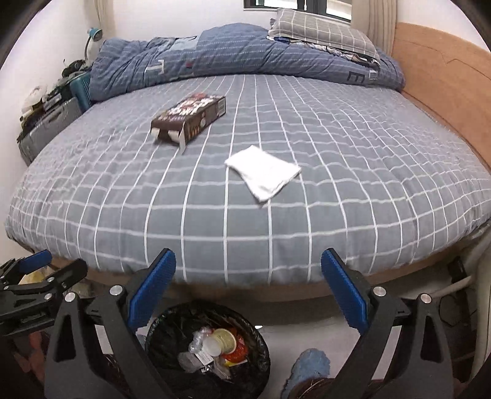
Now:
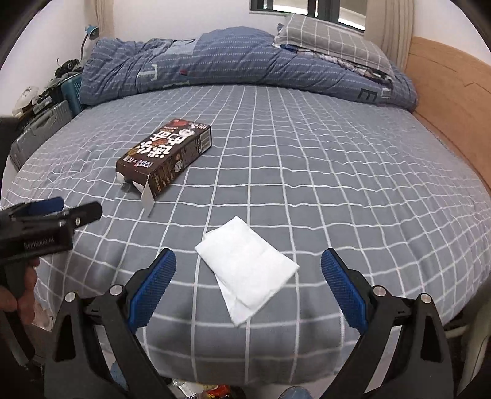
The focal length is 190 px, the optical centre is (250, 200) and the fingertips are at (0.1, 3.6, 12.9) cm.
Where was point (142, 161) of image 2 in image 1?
[175, 117]
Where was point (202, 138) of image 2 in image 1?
[220, 104]
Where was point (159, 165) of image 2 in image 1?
[190, 118]
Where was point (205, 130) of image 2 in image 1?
[221, 98]
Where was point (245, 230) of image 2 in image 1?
[260, 152]
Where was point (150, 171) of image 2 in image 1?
[184, 121]
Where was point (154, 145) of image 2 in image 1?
[183, 108]
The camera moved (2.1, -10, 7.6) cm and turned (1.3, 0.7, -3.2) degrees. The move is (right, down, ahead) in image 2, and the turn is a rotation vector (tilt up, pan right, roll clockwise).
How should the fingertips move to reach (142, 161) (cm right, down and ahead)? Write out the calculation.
In image 1: (175, 117)
Lens distortion: too large to triangulate
Depth ≈ 23.9 cm
Right of the camera ≈ -15.6 cm
Down from the camera ≈ -5.7 cm
Offset = (right, down, depth) - fingertips = (-15.6, -5.7, 23.9) - (0.1, 3.6, 12.9) = (-15.7, -9.3, 11.0) cm
Would the fingertips close on that exact spot? no
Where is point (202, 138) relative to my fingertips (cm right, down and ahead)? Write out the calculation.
In image 1: (220, 104)
Lens distortion: too large to triangulate
Depth ≈ 30.7 cm
Right of the camera ≈ -8.1 cm
Down from the camera ≈ -10.6 cm
Offset = (right, down, depth) - fingertips = (-8.1, -10.6, 30.7) - (0.1, 3.6, 12.9) = (-8.2, -14.2, 17.8) cm
Would the fingertips close on that exact spot? no
